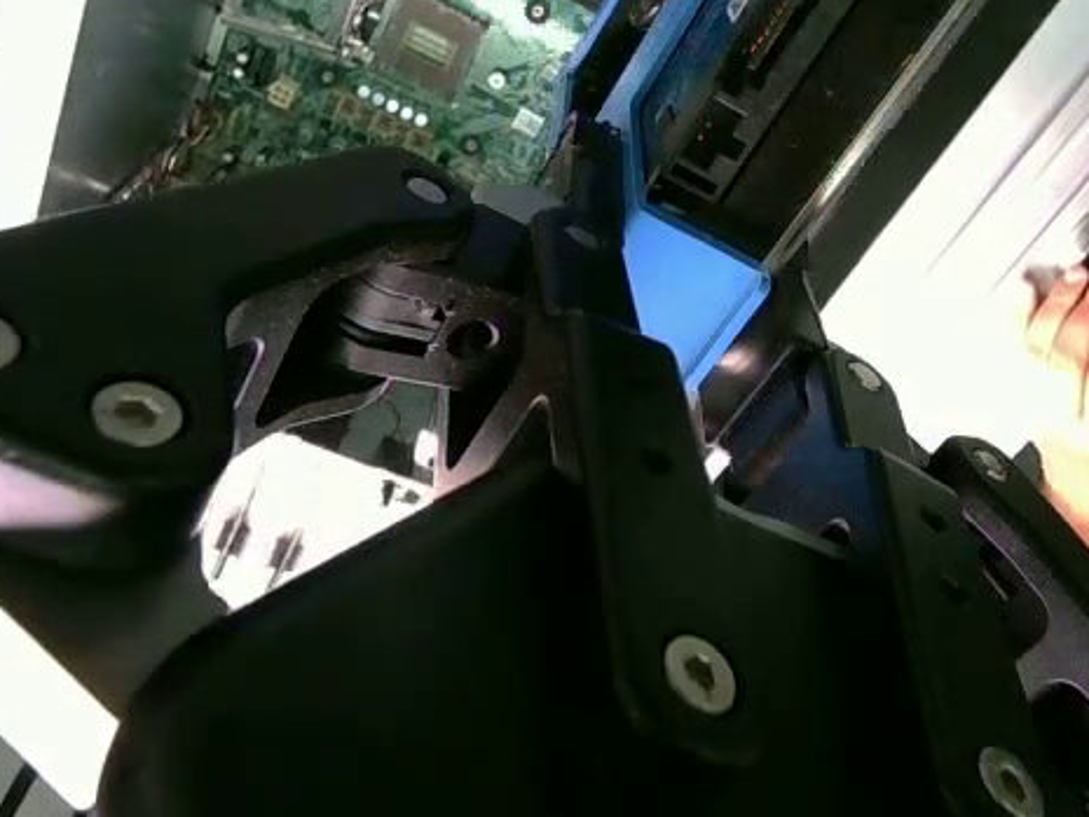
(1) Quick check: the small square chip at pixel (429, 40) wider than 20 mm? (yes/no)
Solution: yes
